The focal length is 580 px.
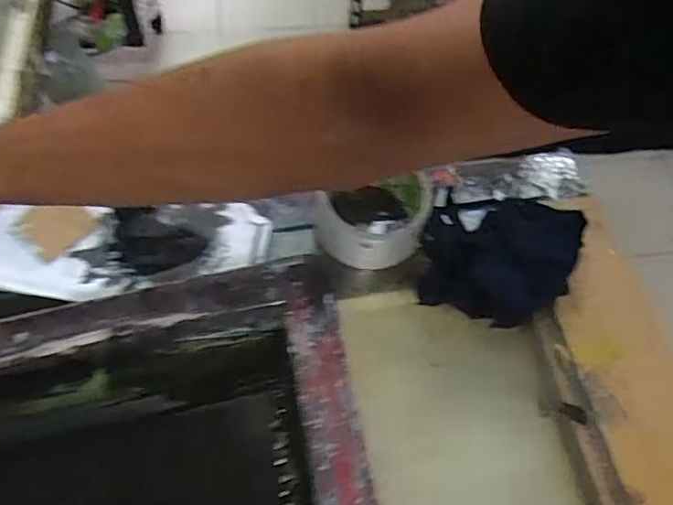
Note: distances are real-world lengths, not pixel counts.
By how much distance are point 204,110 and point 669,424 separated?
377mm

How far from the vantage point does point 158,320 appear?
0.335 m

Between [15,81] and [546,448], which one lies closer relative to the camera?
[546,448]

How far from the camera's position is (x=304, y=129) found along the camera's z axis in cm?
30.3

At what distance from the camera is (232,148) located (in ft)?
1.026

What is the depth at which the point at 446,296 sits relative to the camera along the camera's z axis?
435 millimetres

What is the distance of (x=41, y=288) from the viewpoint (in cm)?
42.6

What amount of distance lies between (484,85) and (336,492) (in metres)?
0.210

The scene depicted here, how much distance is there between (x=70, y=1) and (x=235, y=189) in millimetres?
1230

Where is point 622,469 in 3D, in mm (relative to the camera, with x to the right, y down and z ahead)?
(194, 147, 400)

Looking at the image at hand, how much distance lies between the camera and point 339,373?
311 millimetres

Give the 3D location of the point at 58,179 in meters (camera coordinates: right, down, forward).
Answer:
(-0.155, -0.041, 0.318)

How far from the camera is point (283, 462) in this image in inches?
12.65

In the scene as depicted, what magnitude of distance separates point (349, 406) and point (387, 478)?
0.492ft

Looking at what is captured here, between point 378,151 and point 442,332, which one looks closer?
point 378,151

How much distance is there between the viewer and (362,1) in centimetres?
173.6

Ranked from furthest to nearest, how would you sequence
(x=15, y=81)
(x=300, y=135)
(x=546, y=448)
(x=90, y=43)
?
(x=90, y=43)
(x=15, y=81)
(x=546, y=448)
(x=300, y=135)

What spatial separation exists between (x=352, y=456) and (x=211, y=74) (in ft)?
0.670

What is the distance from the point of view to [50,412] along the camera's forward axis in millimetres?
346

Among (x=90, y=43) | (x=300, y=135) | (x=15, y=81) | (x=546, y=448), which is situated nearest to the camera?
(x=300, y=135)

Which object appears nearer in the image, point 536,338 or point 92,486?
point 92,486

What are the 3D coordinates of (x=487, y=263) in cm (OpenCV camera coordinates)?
(11.3, 0.9, 43.6)
